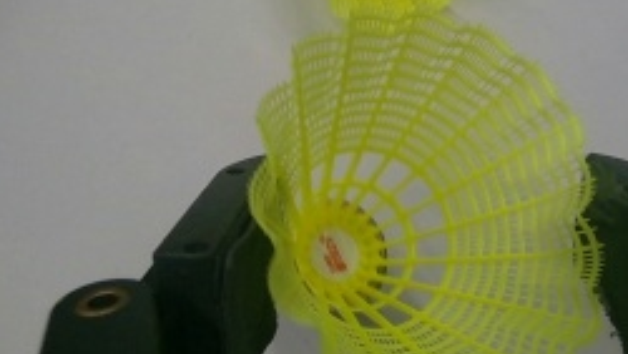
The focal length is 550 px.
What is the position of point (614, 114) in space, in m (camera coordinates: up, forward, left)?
(0.021, 0.171, -0.101)

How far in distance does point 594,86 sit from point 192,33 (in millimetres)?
152

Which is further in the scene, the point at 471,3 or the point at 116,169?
the point at 471,3

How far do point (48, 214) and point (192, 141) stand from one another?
47 millimetres

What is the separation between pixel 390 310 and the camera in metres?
0.131

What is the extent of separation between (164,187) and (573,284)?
12.8cm

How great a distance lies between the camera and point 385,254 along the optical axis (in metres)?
0.144

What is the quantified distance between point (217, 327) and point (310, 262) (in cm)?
7.3

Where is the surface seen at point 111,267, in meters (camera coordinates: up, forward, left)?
(-0.026, 0.165, 0.057)

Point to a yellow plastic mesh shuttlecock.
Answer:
(425, 264)

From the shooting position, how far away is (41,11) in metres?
0.239

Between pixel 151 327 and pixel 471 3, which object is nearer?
pixel 151 327

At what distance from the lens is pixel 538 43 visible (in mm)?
193

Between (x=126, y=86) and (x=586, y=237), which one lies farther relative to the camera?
(x=126, y=86)

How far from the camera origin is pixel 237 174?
9.7 cm

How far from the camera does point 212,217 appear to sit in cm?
8.1

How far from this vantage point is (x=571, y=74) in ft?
0.601

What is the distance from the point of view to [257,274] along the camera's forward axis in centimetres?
8.3
